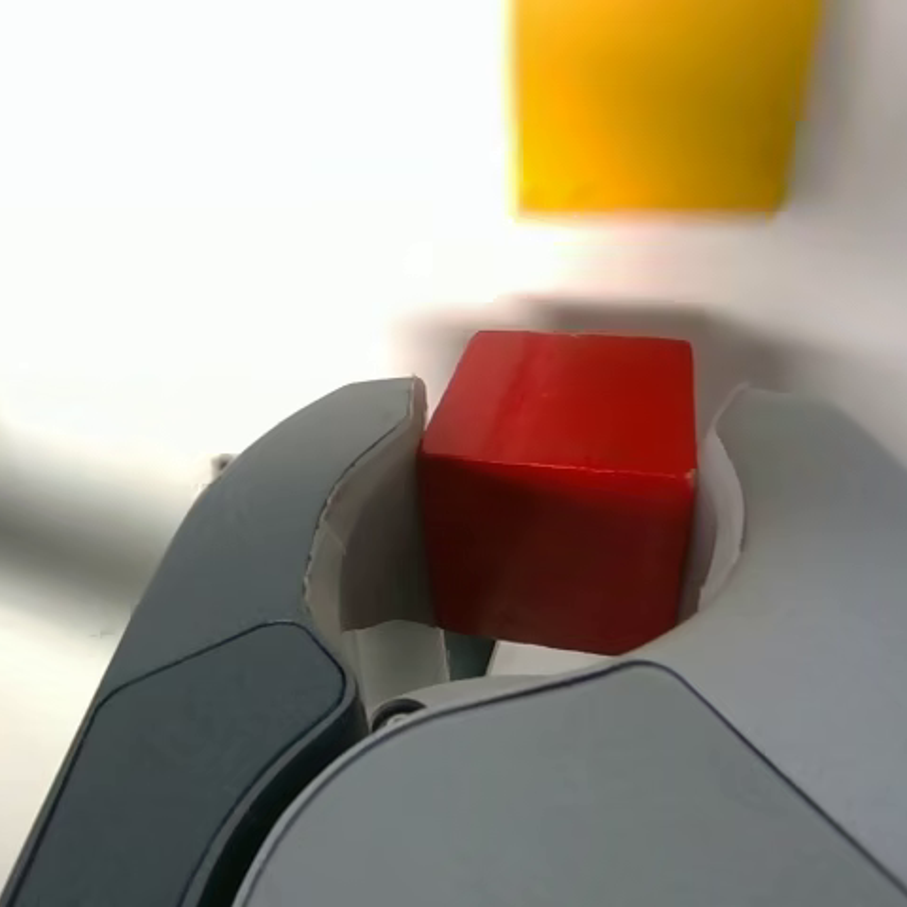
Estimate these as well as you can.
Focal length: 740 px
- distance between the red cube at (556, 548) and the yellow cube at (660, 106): 6.4 centimetres
